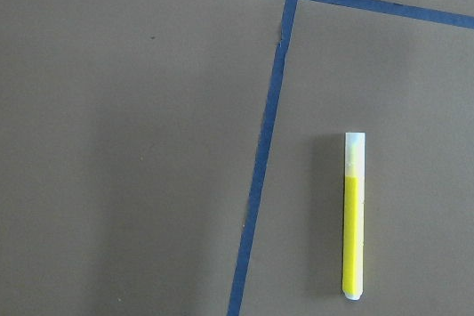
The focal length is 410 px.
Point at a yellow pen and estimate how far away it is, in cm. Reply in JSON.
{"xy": [354, 188], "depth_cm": 33.6}
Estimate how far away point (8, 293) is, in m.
0.34
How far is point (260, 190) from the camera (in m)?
0.35
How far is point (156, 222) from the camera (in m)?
0.34
